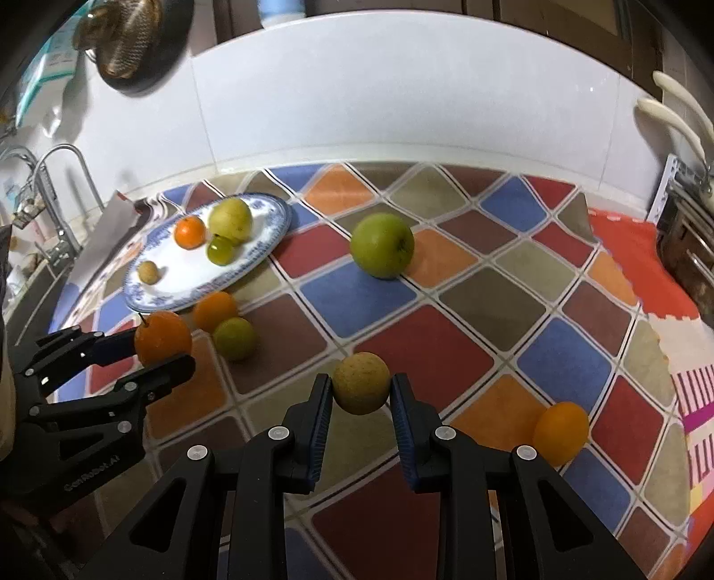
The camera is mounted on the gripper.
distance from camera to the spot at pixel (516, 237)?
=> 9.9 inches
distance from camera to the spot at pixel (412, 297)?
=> 8.0 inches
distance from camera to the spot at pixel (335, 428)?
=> 5.5 inches
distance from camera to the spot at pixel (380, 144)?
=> 11.9 inches
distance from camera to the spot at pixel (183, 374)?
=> 5.2 inches
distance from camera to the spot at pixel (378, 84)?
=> 9.6 inches
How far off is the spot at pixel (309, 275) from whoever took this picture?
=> 9.0 inches
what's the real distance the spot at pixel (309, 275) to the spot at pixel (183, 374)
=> 5.1 inches
